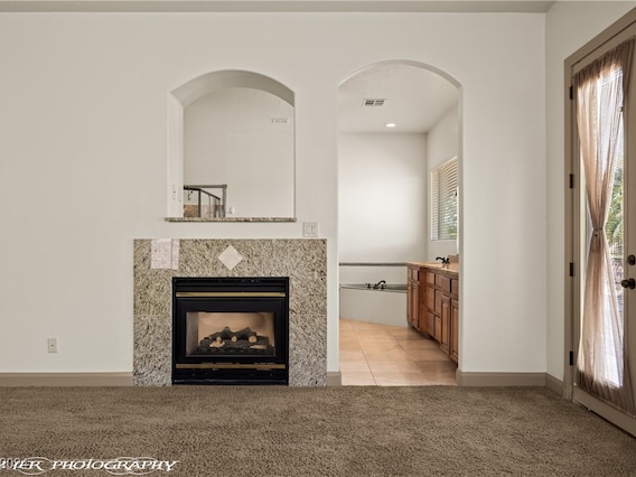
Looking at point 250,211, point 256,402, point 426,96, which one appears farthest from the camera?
point 250,211

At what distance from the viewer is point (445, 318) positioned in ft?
16.0

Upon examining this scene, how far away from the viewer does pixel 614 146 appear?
292cm

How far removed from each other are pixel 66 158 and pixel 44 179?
0.24 m

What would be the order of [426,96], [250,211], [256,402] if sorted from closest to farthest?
[256,402], [426,96], [250,211]

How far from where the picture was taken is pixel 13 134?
3874mm

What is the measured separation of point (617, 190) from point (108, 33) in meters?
3.73

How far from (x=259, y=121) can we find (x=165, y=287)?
4036mm

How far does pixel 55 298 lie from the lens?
3.85 m

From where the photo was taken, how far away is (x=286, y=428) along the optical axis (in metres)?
2.95

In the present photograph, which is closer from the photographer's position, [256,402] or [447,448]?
[447,448]

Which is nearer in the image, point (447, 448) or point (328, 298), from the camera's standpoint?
point (447, 448)

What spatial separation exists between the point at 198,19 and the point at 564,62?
8.90ft

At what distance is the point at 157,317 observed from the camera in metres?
3.85

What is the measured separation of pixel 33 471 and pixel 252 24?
323 centimetres

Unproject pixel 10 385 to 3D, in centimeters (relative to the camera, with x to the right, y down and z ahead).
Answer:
(-232, 111, 383)

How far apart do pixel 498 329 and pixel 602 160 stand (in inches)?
57.4

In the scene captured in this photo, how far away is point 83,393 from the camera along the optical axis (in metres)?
3.65

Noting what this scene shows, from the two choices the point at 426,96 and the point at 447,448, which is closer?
the point at 447,448

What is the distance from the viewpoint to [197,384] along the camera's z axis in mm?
3837

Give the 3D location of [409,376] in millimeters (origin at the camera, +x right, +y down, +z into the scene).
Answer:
(758, 1148, 4163)

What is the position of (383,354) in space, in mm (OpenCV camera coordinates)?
(662, 1169, 5063)

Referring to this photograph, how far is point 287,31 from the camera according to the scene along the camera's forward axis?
12.7 feet
